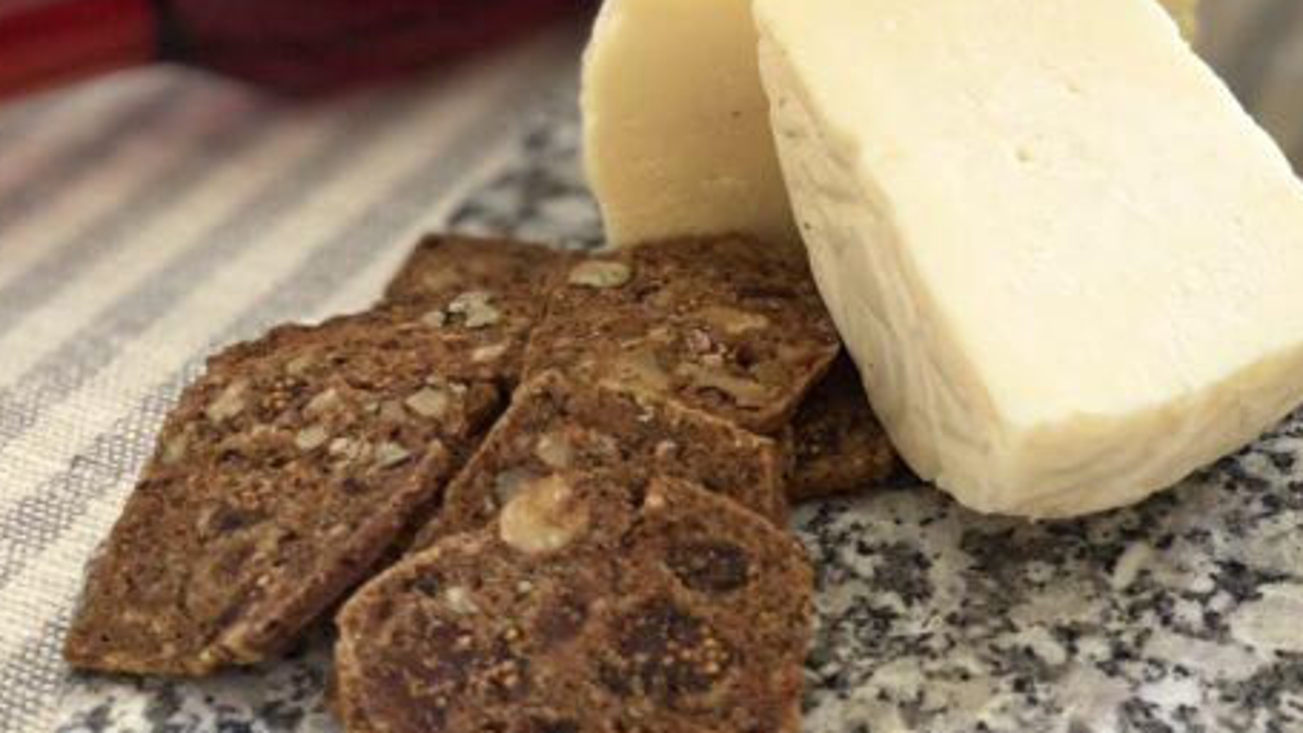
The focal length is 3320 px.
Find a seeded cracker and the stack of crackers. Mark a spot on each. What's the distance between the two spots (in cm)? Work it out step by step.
Seeded cracker: at (577, 674), depth: about 33.3 cm
Stack of crackers: at (514, 534), depth: about 34.3 cm
Difference across the image: about 1.5 cm
Depth difference = 34.3 - 33.3 = 1.0 cm
Distance = sqrt(difference across the image^2 + depth difference^2) = sqrt(1.5^2 + 1.0^2) = 1.8 cm
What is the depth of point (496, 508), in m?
0.35
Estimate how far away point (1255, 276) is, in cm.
34.9
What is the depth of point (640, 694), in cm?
33.2
